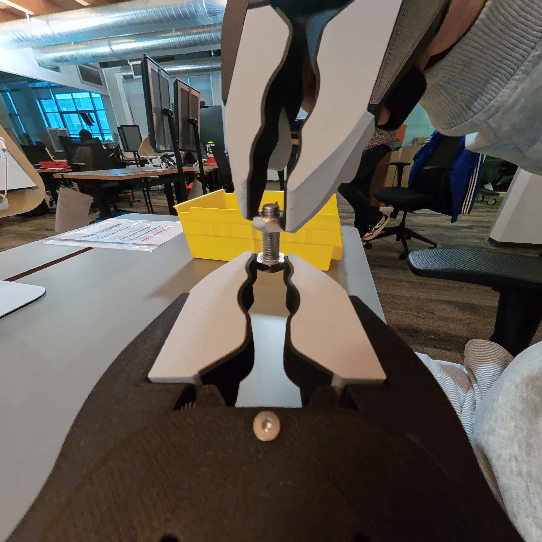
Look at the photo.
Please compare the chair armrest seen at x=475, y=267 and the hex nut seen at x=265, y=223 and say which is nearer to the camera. The hex nut.
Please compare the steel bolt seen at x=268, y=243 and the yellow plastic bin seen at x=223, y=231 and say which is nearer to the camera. The steel bolt.
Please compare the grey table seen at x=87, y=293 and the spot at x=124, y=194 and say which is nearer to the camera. The grey table seen at x=87, y=293.
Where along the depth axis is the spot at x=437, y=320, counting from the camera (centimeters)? 139.0 cm.
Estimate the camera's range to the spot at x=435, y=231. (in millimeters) 2864 mm.
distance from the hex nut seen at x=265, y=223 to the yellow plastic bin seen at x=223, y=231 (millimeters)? 300 mm.
